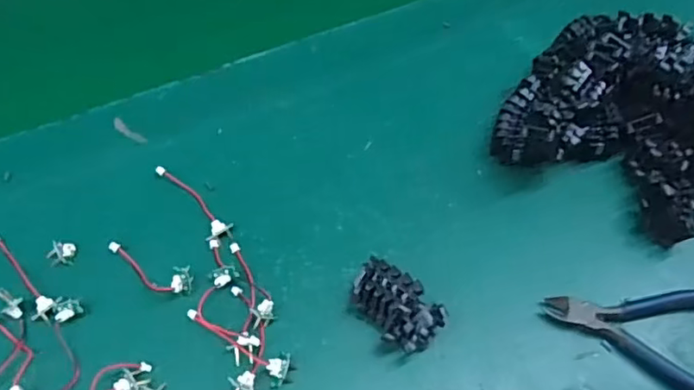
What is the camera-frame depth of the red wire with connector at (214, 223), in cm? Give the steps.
Edges: (155, 170), (231, 237)
Real size parallel to the image plane ≈ 5.9 cm
Apparent size = √((231 - 155)² + (237 - 170)²) = 101 px
Focal length ≈ 570 px
Distance = focal length × real size / apparent size = 570 × 5.9 / 101 = 33.3 cm
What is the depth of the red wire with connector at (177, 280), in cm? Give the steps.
Edges: (108, 250), (192, 280)
Real size parallel to the image plane ≈ 4.7 cm
Apparent size = √((192 - 108)² + (280 - 250)²) = 89 px
Distance = focal length × real size / apparent size = 570 × 4.7 / 89 = 30.1 cm
